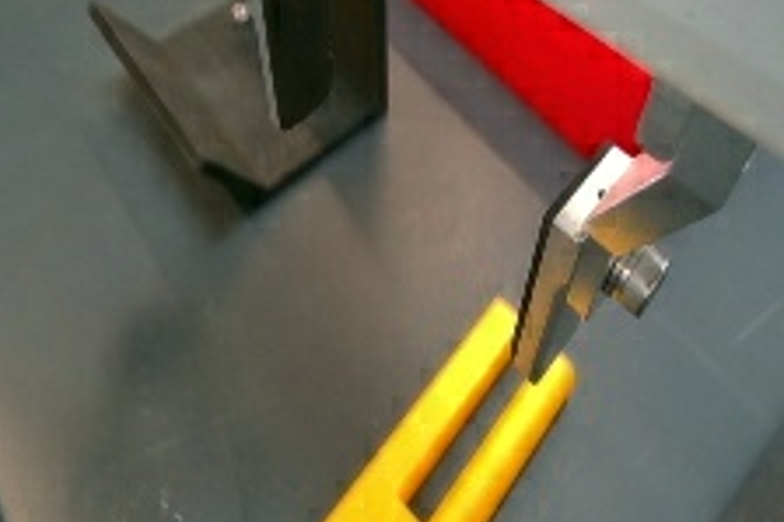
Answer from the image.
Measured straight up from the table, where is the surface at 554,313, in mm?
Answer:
about 94 millimeters
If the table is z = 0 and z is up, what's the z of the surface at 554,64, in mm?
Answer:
about 26 millimeters
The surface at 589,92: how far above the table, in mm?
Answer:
about 27 millimeters
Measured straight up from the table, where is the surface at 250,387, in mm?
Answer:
about 0 millimeters
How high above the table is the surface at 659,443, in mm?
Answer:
about 0 millimeters
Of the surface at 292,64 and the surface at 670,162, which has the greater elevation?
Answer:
the surface at 670,162
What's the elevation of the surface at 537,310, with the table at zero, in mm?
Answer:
about 92 millimeters
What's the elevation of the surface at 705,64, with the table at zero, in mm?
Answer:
about 158 millimeters
